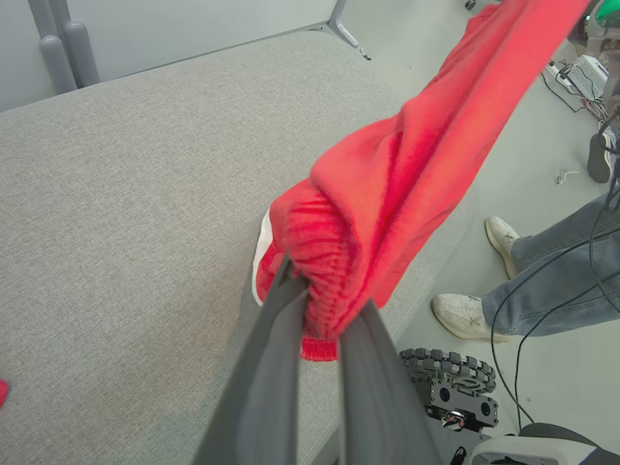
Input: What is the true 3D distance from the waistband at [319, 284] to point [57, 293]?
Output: Point [57, 293] lies at a distance from the waistband at [319, 284] of about 28.9 centimeters.
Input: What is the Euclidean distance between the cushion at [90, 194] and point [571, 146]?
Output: The straight-line distance between the cushion at [90, 194] and point [571, 146] is 209.5 centimeters.
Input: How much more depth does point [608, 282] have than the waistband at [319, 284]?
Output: Point [608, 282] is farther from the camera than the waistband at [319, 284] by 51.2 centimeters.
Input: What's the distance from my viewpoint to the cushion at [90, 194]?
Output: The cushion at [90, 194] lies at roughly 30.4 centimeters from the camera.
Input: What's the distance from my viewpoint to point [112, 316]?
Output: Measured from the camera, point [112, 316] is 27.1 centimeters away.
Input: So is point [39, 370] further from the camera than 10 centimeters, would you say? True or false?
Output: true
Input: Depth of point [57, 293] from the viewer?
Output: The estimated depth of point [57, 293] from the camera is 26.1 centimeters.
